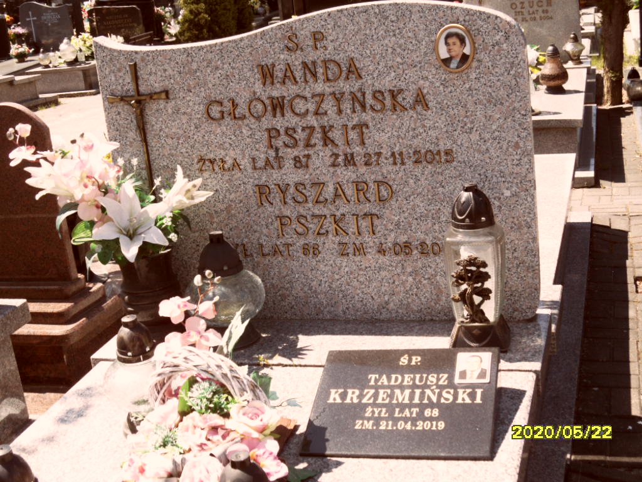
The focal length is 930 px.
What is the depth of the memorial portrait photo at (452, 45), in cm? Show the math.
Endpoints: (454, 24), (454, 72)
Physical size ≈ 11.6 cm
Apparent size = 72 - 24 = 48 px
Depth = focal length · physical size / apparent size = 930 · 11.6 / 48 = 224.8 cm
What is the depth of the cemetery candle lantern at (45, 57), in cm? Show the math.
Endpoints: (42, 48), (46, 67)
Physical size ≈ 20.1 cm
Apparent size = √((46 - 42)² + (67 - 48)²) = 19 px
Depth = focal length · physical size / apparent size = 930 · 20.1 / 19 = 983.8 cm
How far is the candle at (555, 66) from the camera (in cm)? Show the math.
Endpoints: (557, 47), (546, 92)
Physical size ≈ 22.0 cm
Apparent size = √((557 - 546)² + (92 - 47)²) = 46 px
Depth = focal length · physical size / apparent size = 930 · 22.0 / 46 = 444.8 cm
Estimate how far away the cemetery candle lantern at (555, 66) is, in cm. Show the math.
Endpoints: (557, 47), (547, 93)
Physical size ≈ 22.0 cm
Apparent size = √((557 - 547)² + (93 - 47)²) = 47 px
Depth = focal length · physical size / apparent size = 930 · 22.0 / 47 = 435.3 cm
